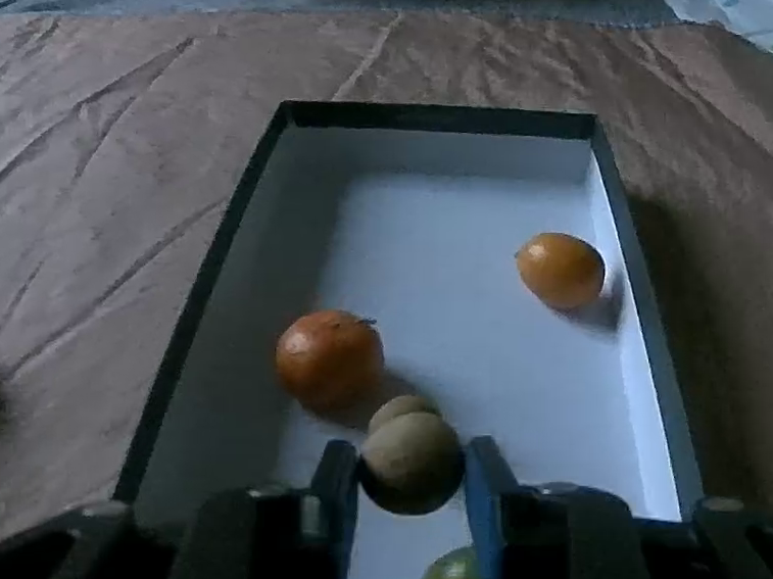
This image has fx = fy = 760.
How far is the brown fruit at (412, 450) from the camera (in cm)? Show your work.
True span ≈ 1.9 cm
Opposite edges: (412, 412), (412, 512)
Span in pixels = 512 - 412 = 100 px
Distance = focal length × true span / span in pixels = 760 × 1.9 / 100 = 14.4 cm
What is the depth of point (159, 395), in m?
0.240
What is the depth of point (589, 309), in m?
0.333
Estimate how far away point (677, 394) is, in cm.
24.5
